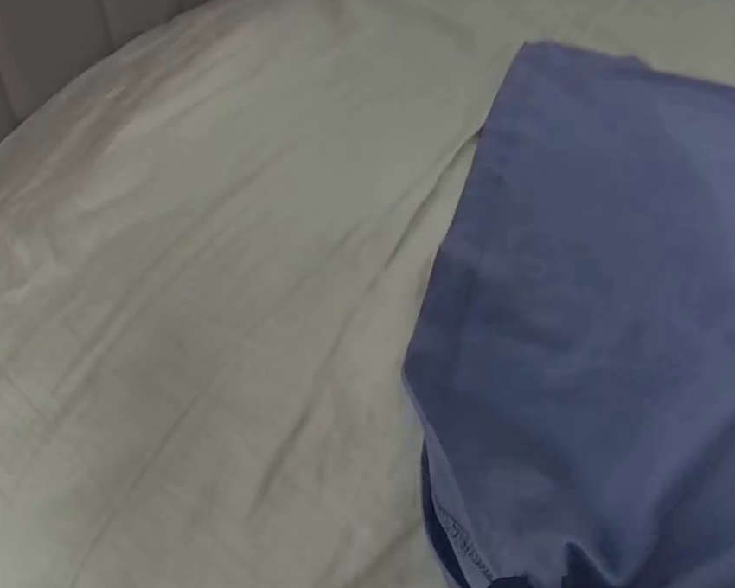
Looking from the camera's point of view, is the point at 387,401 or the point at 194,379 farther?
the point at 194,379

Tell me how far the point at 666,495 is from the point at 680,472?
1.1cm

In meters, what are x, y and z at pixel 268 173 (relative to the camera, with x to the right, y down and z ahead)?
(-0.064, -0.074, 0.306)

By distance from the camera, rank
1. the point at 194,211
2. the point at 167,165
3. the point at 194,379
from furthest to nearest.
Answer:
1. the point at 167,165
2. the point at 194,211
3. the point at 194,379

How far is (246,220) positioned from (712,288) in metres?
0.250

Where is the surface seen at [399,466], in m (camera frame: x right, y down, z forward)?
(0.010, 0.062, 0.172)

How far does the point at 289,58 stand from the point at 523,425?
39.6 cm

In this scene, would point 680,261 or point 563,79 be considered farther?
point 563,79

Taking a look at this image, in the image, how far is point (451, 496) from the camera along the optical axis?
15.8 centimetres

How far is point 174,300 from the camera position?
0.246 meters

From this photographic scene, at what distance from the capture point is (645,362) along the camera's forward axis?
0.181m

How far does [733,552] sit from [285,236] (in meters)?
0.251

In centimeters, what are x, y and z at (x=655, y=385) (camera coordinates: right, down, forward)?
(11.6, 3.6, 17.2)

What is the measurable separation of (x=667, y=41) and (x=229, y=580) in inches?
23.29

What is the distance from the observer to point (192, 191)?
308mm

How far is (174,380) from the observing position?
0.214 m

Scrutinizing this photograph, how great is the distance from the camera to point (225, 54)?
1.538ft

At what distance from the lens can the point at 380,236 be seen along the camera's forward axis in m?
0.251

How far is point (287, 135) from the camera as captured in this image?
0.333m

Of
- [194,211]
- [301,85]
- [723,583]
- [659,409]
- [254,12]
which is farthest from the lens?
[254,12]

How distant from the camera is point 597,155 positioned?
27.9 cm

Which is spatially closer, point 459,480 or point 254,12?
point 459,480

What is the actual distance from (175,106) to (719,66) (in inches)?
20.49
